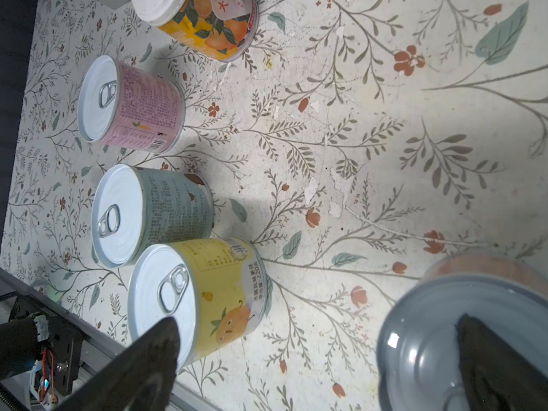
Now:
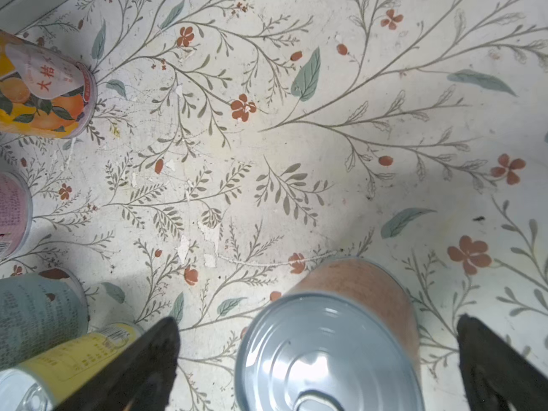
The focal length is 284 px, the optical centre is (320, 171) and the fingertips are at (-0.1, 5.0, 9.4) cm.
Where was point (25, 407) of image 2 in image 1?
[170, 280]
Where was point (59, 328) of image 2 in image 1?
[192, 225]
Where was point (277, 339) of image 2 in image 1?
[439, 316]
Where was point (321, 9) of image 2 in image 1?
out of view
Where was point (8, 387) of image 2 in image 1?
[159, 258]
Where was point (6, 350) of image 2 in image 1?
[158, 228]
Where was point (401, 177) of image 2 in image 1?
out of view
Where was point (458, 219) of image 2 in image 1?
out of view
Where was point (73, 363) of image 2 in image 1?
[208, 258]
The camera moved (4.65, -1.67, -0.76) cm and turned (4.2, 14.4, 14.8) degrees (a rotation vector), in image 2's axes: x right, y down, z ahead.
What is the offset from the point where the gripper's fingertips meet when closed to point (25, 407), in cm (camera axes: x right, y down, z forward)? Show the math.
Match in image 1: (170, 280)
Lens distortion: small
Without the rotation = (170, 280) rotated by (-4.2, -14.4, -14.8) degrees = (101, 381)
Shift in x = 101 − 25 = 76 px
Pixels from centre = 101 − 320 = -219 px
Depth = (focal length × move right − pixels from centre × move ahead) ÷ shift = (284 × 4.65 − (-219) × (-0.76)) ÷ 76 = (1320.6 − 166.44) ÷ 76 = 1154.16 ÷ 76 = 15.2 cm
Right of the camera ≈ -15.8 cm
Down from the camera ≈ 11.9 cm
From the fingertips = (right, down, depth) − fingertips = (-15.8, 11.9, 15.2) − (-0.1, 5.0, 9.4) = (-15.7, 6.9, 5.8) cm
Between the fingers? no
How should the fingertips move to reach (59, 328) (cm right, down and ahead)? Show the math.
Match in image 1: (192, 225)
Lens distortion: small
Without the rotation = (192, 225) rotated by (-4.2, -14.4, -14.8) degrees = (115, 305)
Shift in x = 115 − 59 = 56 px
Pixels from centre = 115 − 320 = -205 px
Depth = (focal length × move right − pixels from centre × move ahead) ÷ shift = (284 × 4.65 − (-205) × (-0.76)) ÷ 56 = (1320.6 − 155.8) ÷ 56 = 1164.8 ÷ 56 = 20.8 cm
Right of the camera ≈ -19.2 cm
Down from the camera ≈ 10.9 cm
From the fingertips = (right, down, depth) − fingertips = (-19.2, 10.9, 20.8) − (-0.1, 5.0, 9.4) = (-19.1, 5.9, 11.4) cm
Between the fingers? no
